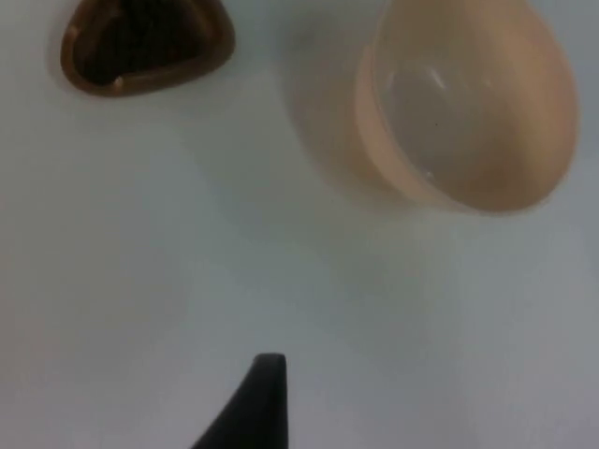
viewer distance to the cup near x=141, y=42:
12.3 in
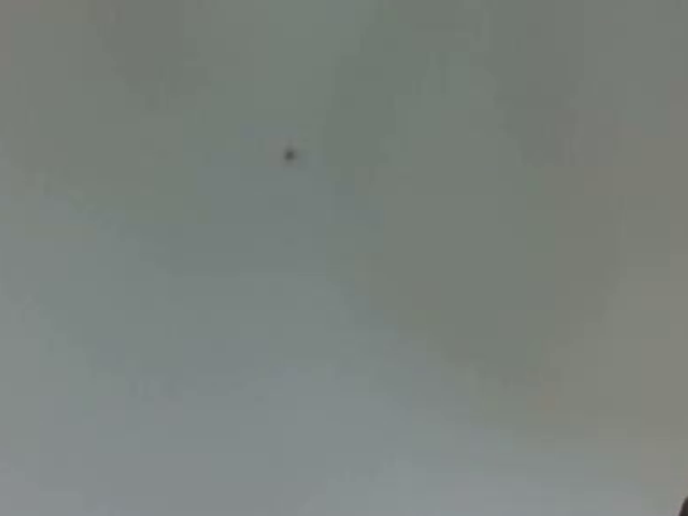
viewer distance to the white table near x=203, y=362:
9.3 in
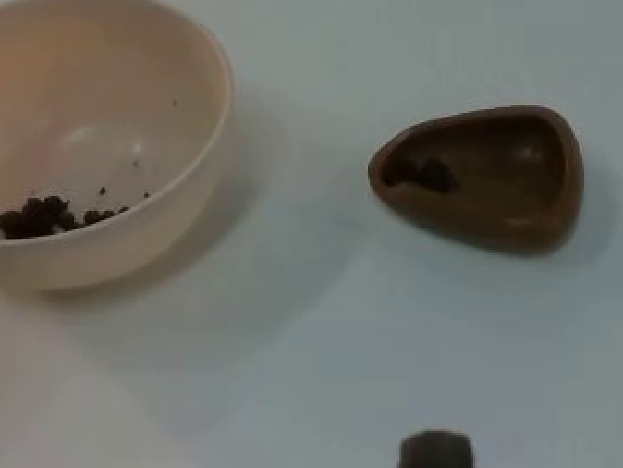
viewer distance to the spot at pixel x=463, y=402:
17.2 in
